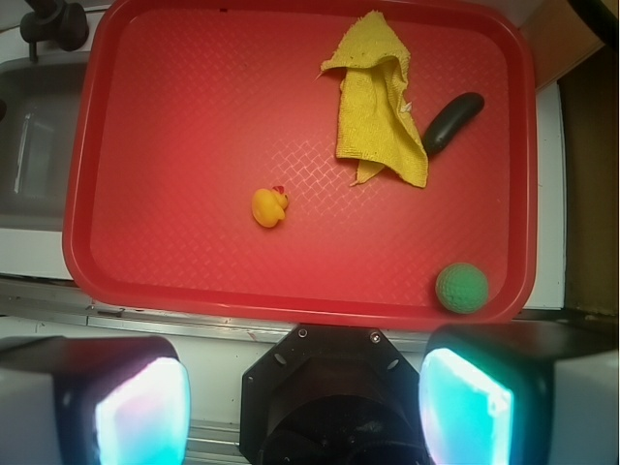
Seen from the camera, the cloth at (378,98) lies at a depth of 27.9 cm.
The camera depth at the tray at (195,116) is 29.1 cm.
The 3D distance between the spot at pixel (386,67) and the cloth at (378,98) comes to 2.8 cm.
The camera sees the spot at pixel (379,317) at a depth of 26.3 cm.
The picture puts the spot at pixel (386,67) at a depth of 27.5 cm.
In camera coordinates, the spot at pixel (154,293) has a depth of 27.3 cm.
